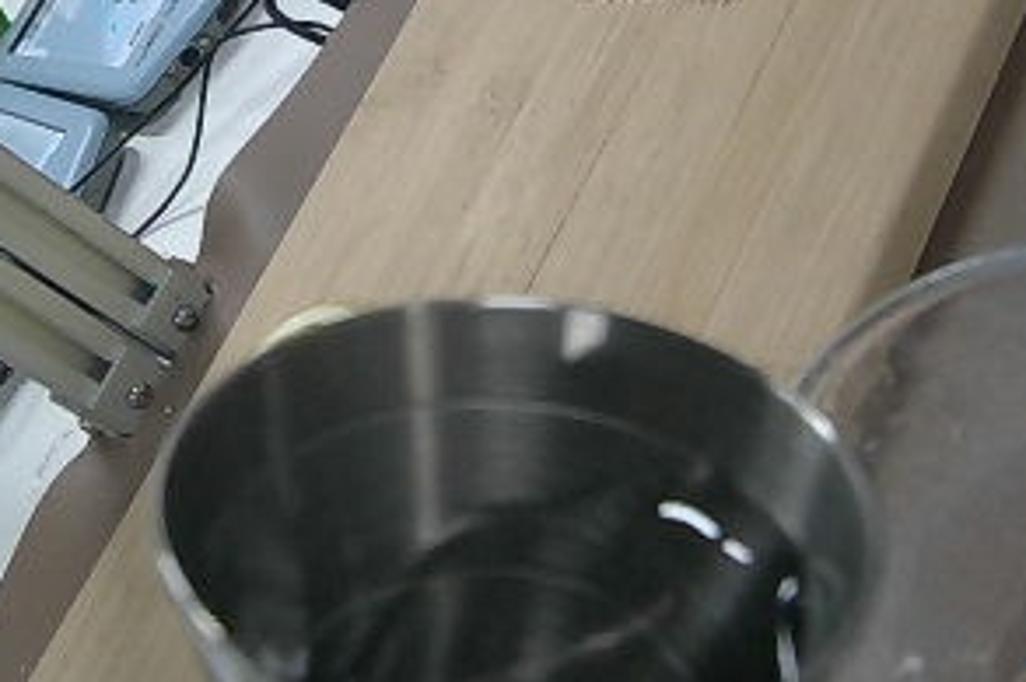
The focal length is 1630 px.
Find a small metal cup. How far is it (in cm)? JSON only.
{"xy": [516, 568], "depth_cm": 20.7}
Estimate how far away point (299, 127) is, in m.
0.648
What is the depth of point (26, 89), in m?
1.036
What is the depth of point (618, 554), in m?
0.202
